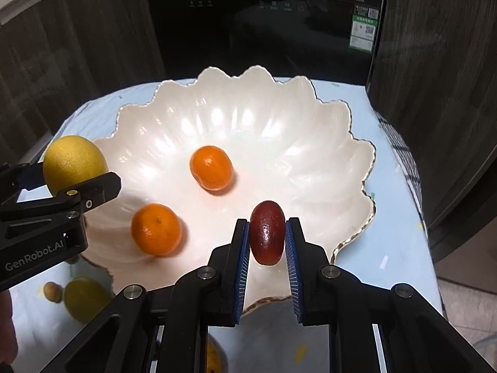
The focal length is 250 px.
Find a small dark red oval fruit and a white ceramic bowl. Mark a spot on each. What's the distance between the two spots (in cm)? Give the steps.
Small dark red oval fruit: at (266, 218), depth ~ 11.4 cm
White ceramic bowl: at (290, 146), depth ~ 27.3 cm
Offset across the image ~ 5.2 cm
Depth offset = 27.3 - 11.4 = 15.9 cm
Total distance = sqrt(offset across the image**2 + depth offset**2) = sqrt(5.2**2 + 15.9**2) = 16.7 cm
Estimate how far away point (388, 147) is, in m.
0.27
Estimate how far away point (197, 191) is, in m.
0.25
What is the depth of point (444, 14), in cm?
25.4
